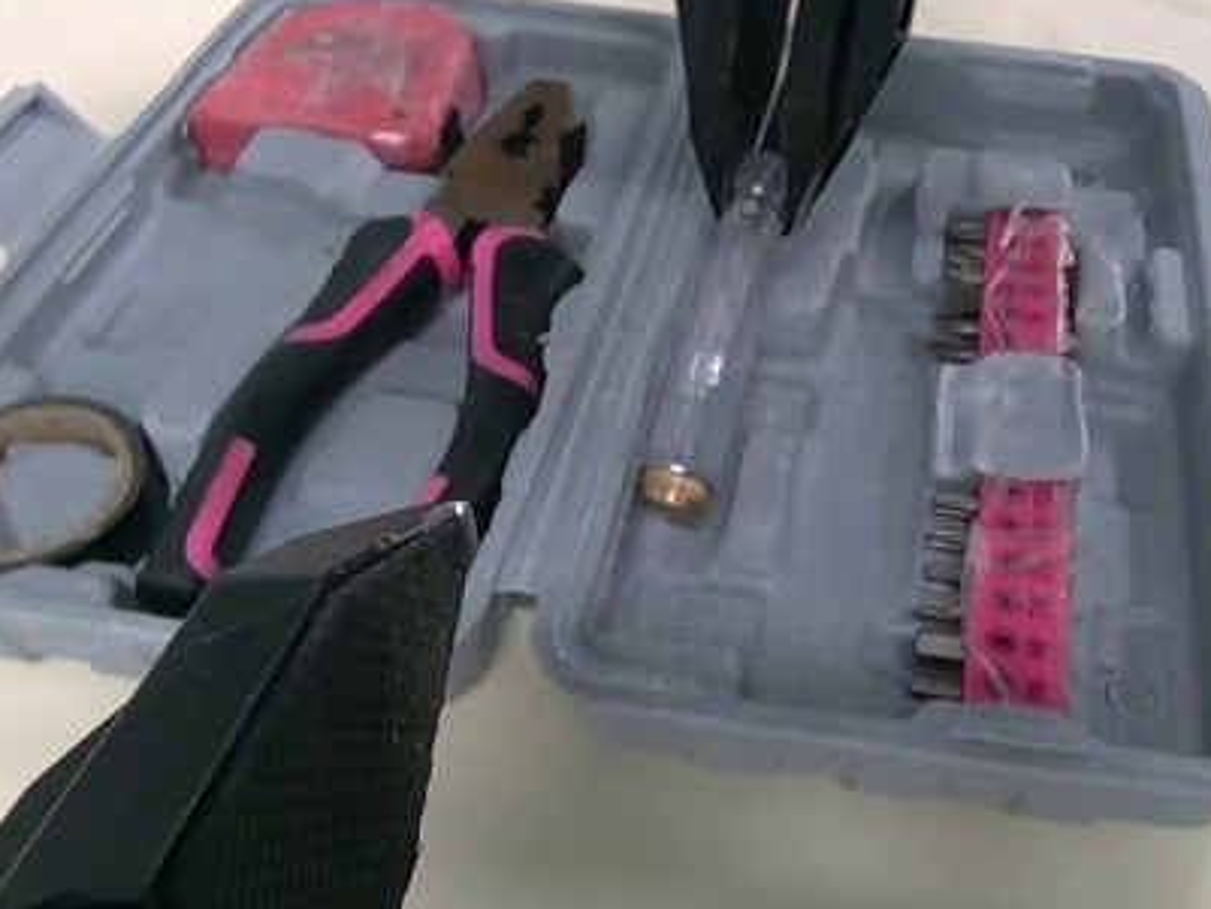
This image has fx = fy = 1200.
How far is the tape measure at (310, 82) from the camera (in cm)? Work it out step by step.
Real size ≈ 6.4 cm
Edge pixels: (213, 81), (485, 85)
Size in the image = √((485 - 213)² + (85 - 81)²) = 272 px
Depth = focal length × real size / size in the image = 1200 × 6.4 / 272 = 28.2 cm
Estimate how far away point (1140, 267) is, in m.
0.262
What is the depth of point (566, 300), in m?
0.245
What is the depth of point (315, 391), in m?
0.229
